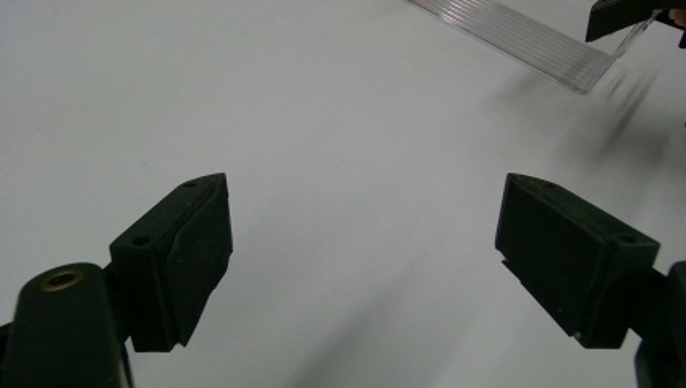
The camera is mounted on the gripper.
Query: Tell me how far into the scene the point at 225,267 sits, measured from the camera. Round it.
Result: 4 in.
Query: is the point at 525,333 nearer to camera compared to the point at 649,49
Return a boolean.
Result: True
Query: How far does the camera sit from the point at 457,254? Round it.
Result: 7 in.
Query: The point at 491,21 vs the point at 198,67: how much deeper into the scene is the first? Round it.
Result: 4 in.
